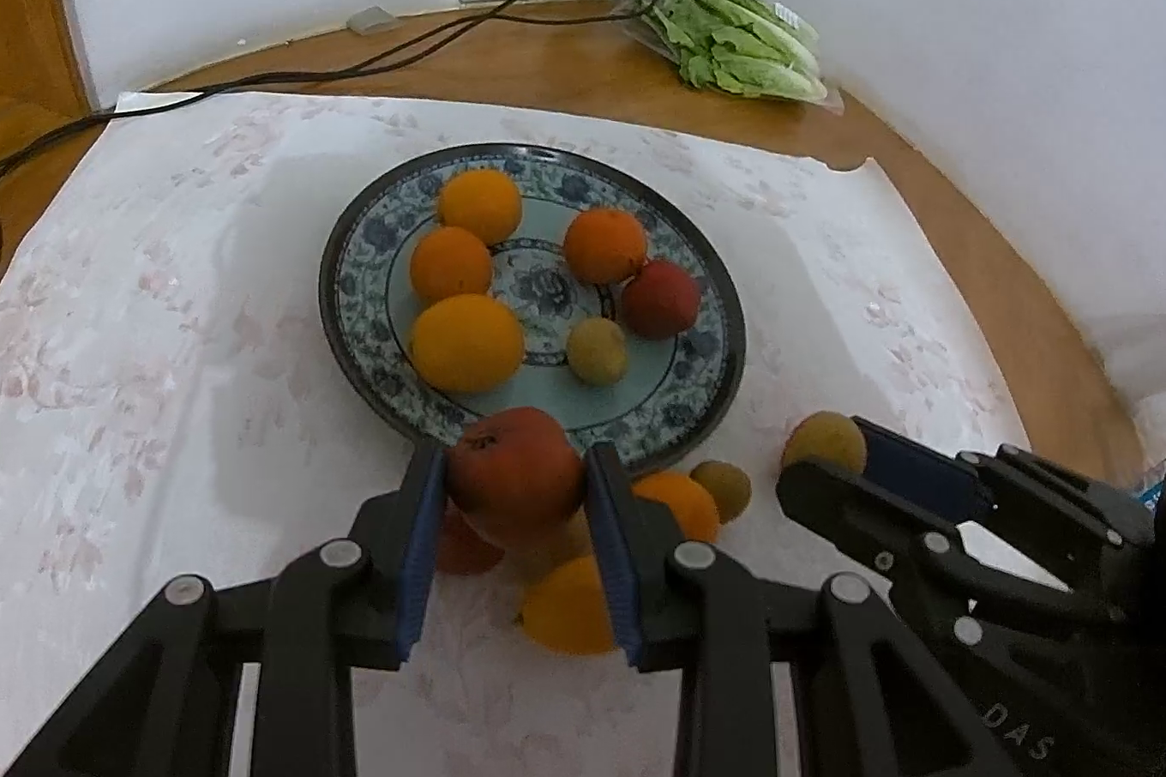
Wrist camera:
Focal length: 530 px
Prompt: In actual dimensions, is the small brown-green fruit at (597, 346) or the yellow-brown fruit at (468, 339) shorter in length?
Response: the small brown-green fruit

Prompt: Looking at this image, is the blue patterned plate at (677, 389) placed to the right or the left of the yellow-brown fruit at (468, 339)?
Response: right

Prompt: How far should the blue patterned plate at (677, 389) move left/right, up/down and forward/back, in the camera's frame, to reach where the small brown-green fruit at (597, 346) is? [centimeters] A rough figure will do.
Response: 3 centimeters to the left; 2 centimeters up; 1 centimeter back

